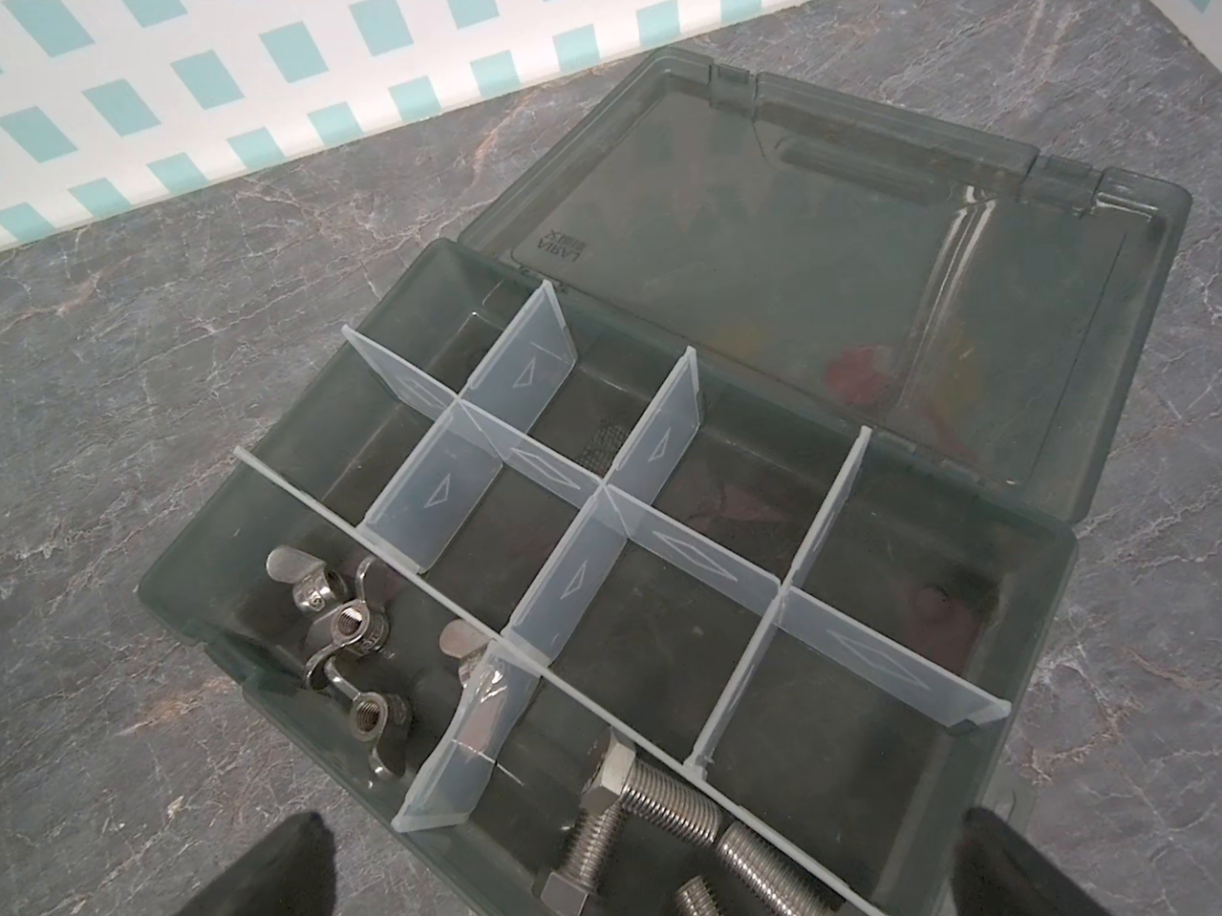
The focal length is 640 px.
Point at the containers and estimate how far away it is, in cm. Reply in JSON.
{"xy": [178, 586], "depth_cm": 26.4}
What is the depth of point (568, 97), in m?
0.419
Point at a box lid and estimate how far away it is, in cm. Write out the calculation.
Position in the image: (833, 241)
Edge pixels: (594, 111), (1136, 361)
Size in pixels = √((1136 - 594)² + (361 - 111)²) = 597 px
Real size ≈ 30.8 cm
Depth = focal length · real size / size in pixels = 640 · 30.8 / 597 = 33.0 cm
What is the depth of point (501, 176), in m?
0.397
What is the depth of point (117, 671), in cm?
29.8
